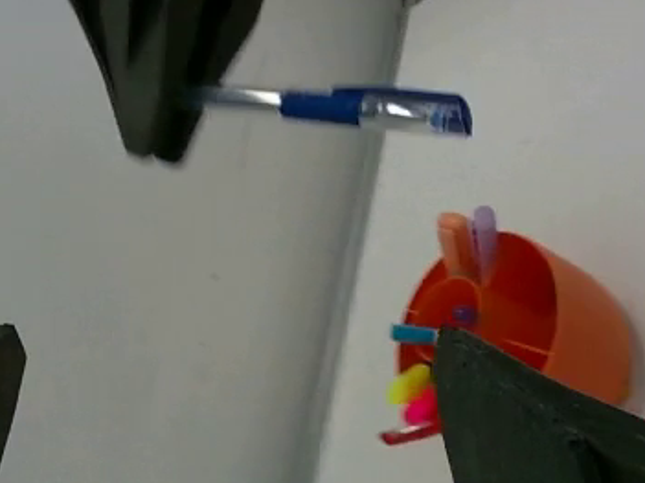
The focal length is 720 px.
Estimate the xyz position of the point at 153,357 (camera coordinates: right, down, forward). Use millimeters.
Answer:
(-179, 122, 744)

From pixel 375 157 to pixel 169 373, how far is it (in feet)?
1.118

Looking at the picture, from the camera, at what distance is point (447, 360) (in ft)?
0.472

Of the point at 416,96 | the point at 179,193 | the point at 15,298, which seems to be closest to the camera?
the point at 416,96

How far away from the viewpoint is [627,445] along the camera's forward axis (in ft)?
0.286

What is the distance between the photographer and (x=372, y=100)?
223mm

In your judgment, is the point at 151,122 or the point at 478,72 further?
the point at 478,72

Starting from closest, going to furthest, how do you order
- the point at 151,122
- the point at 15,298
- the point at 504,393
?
the point at 504,393, the point at 151,122, the point at 15,298

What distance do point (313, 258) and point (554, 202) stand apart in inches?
13.55

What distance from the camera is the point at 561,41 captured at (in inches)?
26.75

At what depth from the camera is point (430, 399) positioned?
0.497m

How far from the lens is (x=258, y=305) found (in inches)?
32.63

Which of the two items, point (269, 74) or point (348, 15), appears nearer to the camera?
point (269, 74)

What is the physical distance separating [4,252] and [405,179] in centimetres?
41.6

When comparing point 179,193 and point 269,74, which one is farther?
point 269,74

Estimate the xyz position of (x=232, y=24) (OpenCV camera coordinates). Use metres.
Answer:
(-0.036, -0.086, 0.284)

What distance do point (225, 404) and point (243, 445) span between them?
0.050m

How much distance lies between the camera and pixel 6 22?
28.03 inches

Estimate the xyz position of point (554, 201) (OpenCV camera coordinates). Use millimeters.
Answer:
(188, -33, 611)

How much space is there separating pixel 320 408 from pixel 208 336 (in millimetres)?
148

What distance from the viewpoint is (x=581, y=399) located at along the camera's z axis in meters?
0.106

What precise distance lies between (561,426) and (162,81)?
203 mm

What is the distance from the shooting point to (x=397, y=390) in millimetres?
530
